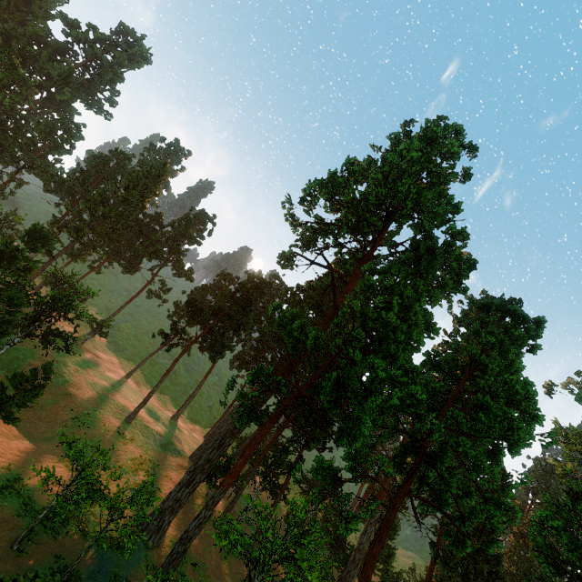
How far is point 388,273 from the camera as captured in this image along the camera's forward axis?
22.8m

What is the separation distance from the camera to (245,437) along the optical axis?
52.2 metres

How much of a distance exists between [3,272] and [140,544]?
31.1m

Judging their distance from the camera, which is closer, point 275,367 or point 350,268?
point 275,367

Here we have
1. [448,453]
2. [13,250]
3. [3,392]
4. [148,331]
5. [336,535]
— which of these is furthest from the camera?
[148,331]

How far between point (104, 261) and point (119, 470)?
39.1 metres

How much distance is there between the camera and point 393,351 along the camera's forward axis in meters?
18.6

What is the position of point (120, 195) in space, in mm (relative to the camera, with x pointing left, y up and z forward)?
(30231, 17010, 51594)

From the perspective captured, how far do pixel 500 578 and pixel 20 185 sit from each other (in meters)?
88.1

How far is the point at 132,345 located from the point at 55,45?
219 feet

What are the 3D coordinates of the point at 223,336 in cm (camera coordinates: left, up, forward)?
(885, -600, 3800)

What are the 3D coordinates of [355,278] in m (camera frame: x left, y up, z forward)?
(-6.60, 1.26, 29.97)

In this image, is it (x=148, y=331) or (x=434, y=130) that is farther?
(x=148, y=331)

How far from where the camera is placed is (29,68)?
60.8 meters

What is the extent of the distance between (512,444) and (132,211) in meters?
63.9

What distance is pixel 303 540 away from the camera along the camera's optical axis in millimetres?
17969

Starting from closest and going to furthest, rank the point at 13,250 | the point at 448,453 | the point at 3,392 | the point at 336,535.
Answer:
1. the point at 448,453
2. the point at 3,392
3. the point at 13,250
4. the point at 336,535

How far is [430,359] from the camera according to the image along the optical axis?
882 inches

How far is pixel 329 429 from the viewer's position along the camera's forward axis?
31641mm

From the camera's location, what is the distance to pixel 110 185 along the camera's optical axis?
2072 inches

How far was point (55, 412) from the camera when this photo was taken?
1115 inches

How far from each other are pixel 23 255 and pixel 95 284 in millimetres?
44210

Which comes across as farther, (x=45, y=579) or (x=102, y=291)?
(x=102, y=291)
